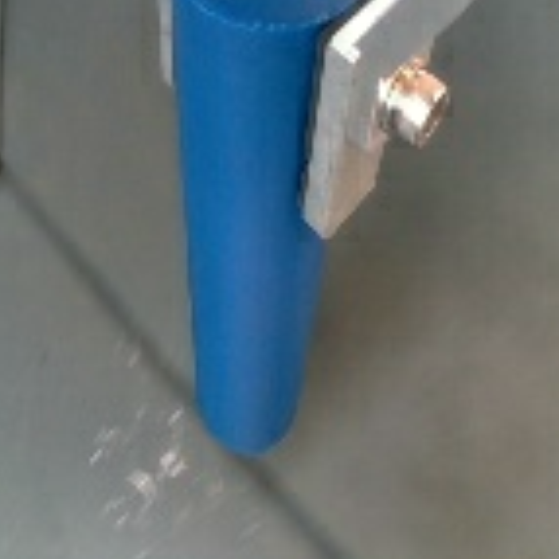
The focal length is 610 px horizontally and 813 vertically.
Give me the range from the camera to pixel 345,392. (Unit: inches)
About 10.6 in.

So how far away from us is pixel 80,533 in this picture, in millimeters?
It's 277 mm away.

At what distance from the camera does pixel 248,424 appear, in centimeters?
Maybe 21.3 cm.

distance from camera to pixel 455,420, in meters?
Maybe 0.251 m.

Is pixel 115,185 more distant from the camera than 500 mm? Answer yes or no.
No.

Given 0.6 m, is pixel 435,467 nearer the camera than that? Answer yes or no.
Yes.

